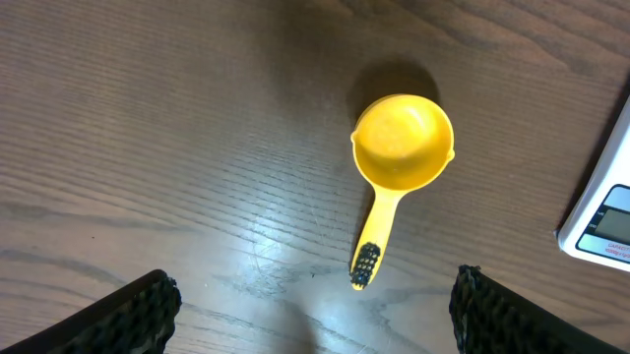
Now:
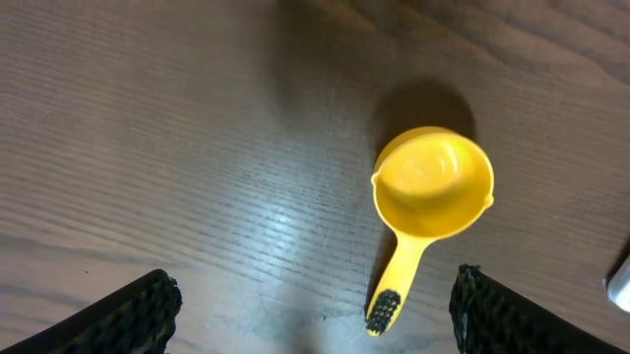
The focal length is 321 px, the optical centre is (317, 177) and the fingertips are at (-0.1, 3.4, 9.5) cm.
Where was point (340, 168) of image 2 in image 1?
[324, 135]
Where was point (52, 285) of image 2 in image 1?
[61, 251]
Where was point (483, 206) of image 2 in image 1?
[446, 160]
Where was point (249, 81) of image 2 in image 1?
[245, 58]
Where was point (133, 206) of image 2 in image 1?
[139, 174]
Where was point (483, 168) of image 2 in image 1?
[445, 127]
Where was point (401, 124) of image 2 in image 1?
[375, 94]
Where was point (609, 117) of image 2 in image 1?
[549, 88]
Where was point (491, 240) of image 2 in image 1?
[457, 197]
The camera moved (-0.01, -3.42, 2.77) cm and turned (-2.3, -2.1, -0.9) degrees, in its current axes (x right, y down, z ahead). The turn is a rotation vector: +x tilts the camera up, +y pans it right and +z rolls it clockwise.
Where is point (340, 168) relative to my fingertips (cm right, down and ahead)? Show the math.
In image 1: (324, 135)
Lens distortion: small
Without the rotation = (324, 135) rotated by (2.3, 2.1, 0.9) degrees = (337, 122)
Parallax in y = 122 - 168 = -46 px
Pixels from centre = 122 - 177 = -55 px
Depth = (focal length × move down - pixels from centre × move ahead) / parallax = (321 × (-3.42) - (-55) × 2.77) / (-46) = (-1097.82 - (-152.35)) / (-46) = -945.47 / (-46) = 20.6 cm
Right of the camera = (x - centre x) × depth / focal length = (340 - 317) × 20.6 / 321 = 1.5 cm
Down from the camera = (y - centre y) × depth / focal length = (168 - 177) × 20.6 / 321 = -0.6 cm
Offset = (right, down, depth) - fingertips = (1.5, -0.6, 20.6) - (-0.1, 3.4, 9.5) = (1.6, -4.0, 11.1) cm
Between the fingers? no
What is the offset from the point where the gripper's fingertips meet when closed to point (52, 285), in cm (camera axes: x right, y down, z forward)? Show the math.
In image 1: (61, 251)
Lens distortion: small
Without the rotation = (61, 251) rotated by (2.3, 2.1, 0.9) degrees = (81, 232)
Parallax in y = 232 - 285 = -53 px
Pixels from centre = 232 - 177 = 55 px
Depth = (focal length × move down - pixels from centre × move ahead) / parallax = (321 × (-3.42) - 55 × 2.77) / (-53) = (-1097.82 - 152.35) / (-53) = -1250.17 / (-53) = 23.6 cm
Right of the camera ≈ -19.8 cm
Down from the camera ≈ 8.1 cm
Offset = (right, down, depth) - fingertips = (-19.8, 8.1, 23.6) - (-0.1, 3.4, 9.5) = (-19.7, 4.7, 14.1) cm
Between the fingers? no
